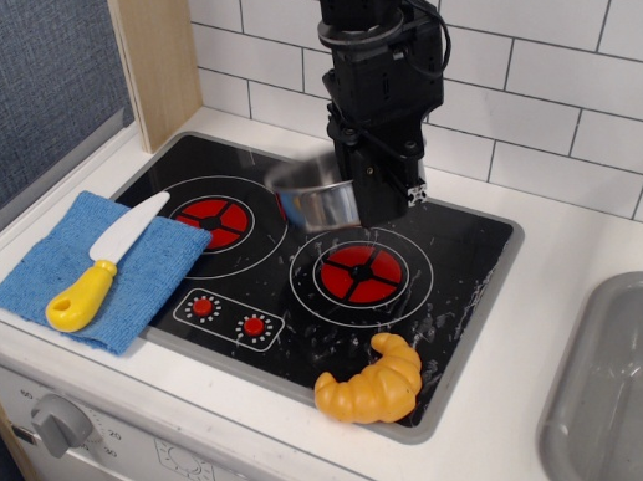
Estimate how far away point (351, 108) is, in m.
0.370
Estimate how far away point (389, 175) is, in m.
0.370
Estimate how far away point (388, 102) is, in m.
0.366
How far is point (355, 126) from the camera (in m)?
0.373
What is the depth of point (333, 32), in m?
0.344
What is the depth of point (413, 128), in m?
0.358
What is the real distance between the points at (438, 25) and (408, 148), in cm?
6.0
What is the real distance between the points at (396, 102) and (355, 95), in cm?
2.2
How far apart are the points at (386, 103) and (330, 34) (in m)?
0.044
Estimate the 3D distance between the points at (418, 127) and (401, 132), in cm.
0.9
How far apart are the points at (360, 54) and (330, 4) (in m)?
0.025
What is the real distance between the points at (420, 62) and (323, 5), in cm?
5.4
